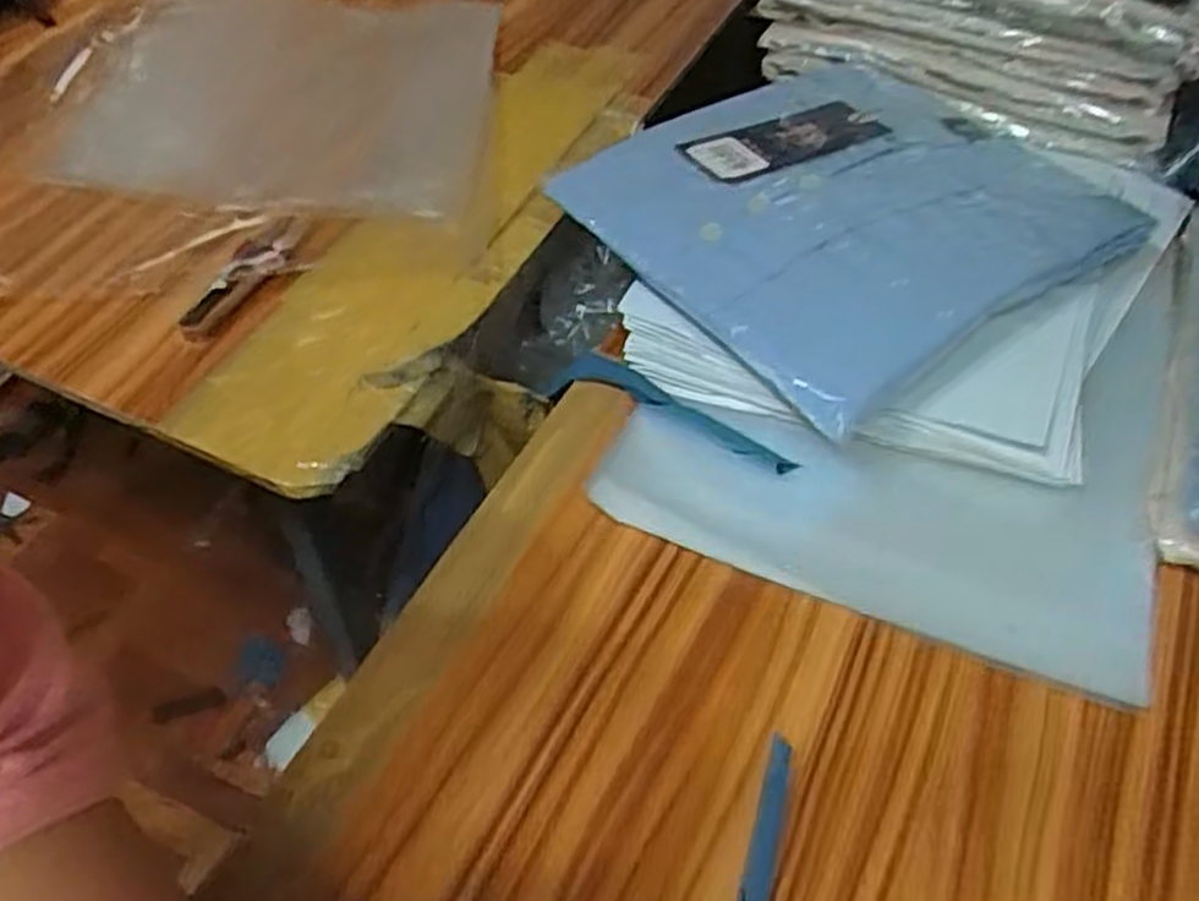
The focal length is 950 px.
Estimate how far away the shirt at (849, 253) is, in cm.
49.3
